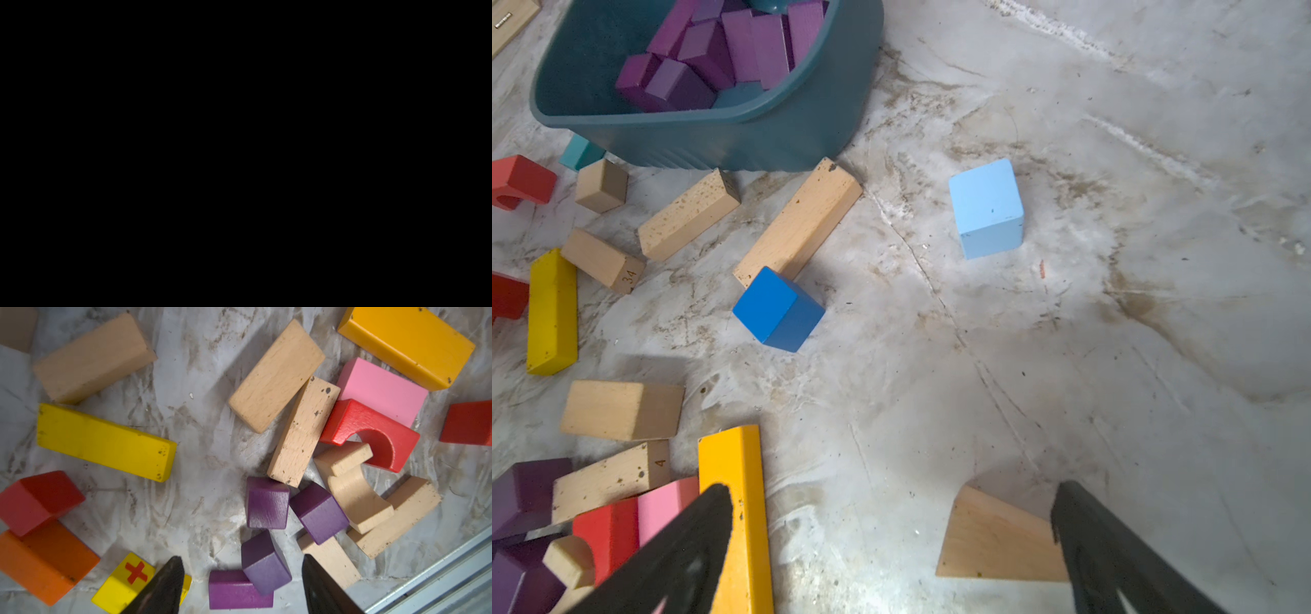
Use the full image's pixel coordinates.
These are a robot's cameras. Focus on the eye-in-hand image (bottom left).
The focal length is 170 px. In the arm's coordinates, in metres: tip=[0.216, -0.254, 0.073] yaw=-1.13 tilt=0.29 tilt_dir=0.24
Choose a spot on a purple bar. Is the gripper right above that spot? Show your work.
Purple bar: at (236, 590)
Where the gripper would land: (239, 513)
Gap right in the image: about -0.004 m
Gap up in the image: about -0.063 m
Image right, in the arm's axes = (cos(yaw), sin(yaw)) = (cos(-1.13), sin(-1.13)) = (0.427, -0.904)
Image up, in the arm's axes = (-sin(yaw), cos(yaw)) = (0.904, 0.427)
Move = gap right * image right + gap up * image up = -0.004 * (0.427, -0.904) + (-0.063) * (0.904, 0.427) = (-0.059, -0.023) m
Target = tip + move = (0.216, -0.254) + (-0.059, -0.023) = (0.157, -0.277) m
Distance to move = sqrt((-0.059)^2 + (-0.023)^2) = 0.063 m
Lined up (within 0.02 m)? 0.063 >= 0.02, so no
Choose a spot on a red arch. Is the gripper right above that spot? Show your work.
Red arch: at (372, 431)
Where the gripper would land: (239, 513)
Gap right in the image: about 0.094 m
Gap up in the image: about 0.065 m
Image right, in the arm's axes = (cos(yaw), sin(yaw)) = (cos(-1.13), sin(-1.13)) = (0.427, -0.904)
Image up, in the arm's axes = (-sin(yaw), cos(yaw)) = (0.904, 0.427)
Move = gap right * image right + gap up * image up = 0.094 * (0.427, -0.904) + 0.065 * (0.904, 0.427) = (0.099, -0.057) m
Target = tip + move = (0.216, -0.254) + (0.099, -0.057) = (0.315, -0.311) m
Distance to move = sqrt(0.099^2 + (-0.057)^2) = 0.114 m
Lined up (within 0.02 m)? 0.114 >= 0.02, so no
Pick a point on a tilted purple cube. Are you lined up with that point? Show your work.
Tilted purple cube: at (263, 562)
Where the gripper would land: (239, 513)
Gap right in the image: about 0.016 m
Gap up in the image: about -0.026 m
Image right, in the arm's axes = (cos(yaw), sin(yaw)) = (cos(-1.13), sin(-1.13)) = (0.427, -0.904)
Image up, in the arm's axes = (-sin(yaw), cos(yaw)) = (0.904, 0.427)
Move = gap right * image right + gap up * image up = 0.016 * (0.427, -0.904) + (-0.026) * (0.904, 0.427) = (-0.017, -0.026) m
Target = tip + move = (0.216, -0.254) + (-0.017, -0.026) = (0.199, -0.280) m
Distance to move = sqrt((-0.017)^2 + (-0.026)^2) = 0.031 m
Lined up (within 0.02 m)? 0.031 >= 0.02, so no
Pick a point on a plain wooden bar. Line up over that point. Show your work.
Plain wooden bar: at (303, 431)
Where the gripper would land: (239, 513)
Gap right in the image: about 0.046 m
Gap up in the image: about 0.065 m
Image right, in the arm's axes = (cos(yaw), sin(yaw)) = (cos(-1.13), sin(-1.13)) = (0.427, -0.904)
Image up, in the arm's axes = (-sin(yaw), cos(yaw)) = (0.904, 0.427)
Move = gap right * image right + gap up * image up = 0.046 * (0.427, -0.904) + 0.065 * (0.904, 0.427) = (0.078, -0.014) m
Target = tip + move = (0.216, -0.254) + (0.078, -0.014) = (0.294, -0.268) m
Distance to move = sqrt(0.078^2 + (-0.014)^2) = 0.079 m
Lined up already (within 0.02 m)? 0.079 >= 0.02, so no
